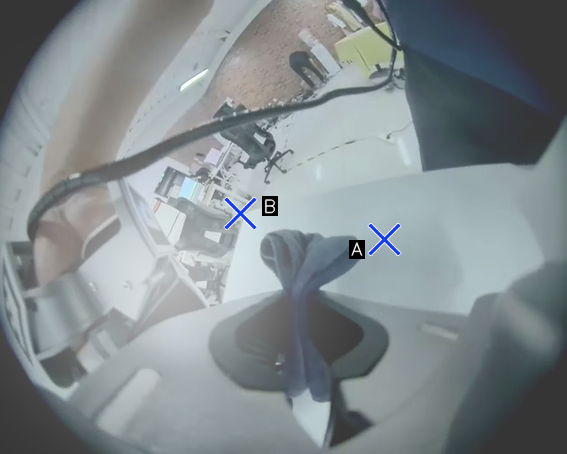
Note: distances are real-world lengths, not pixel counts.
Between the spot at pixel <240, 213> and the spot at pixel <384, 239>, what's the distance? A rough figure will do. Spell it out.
ninety-four inches
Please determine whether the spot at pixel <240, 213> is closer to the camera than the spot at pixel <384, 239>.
no
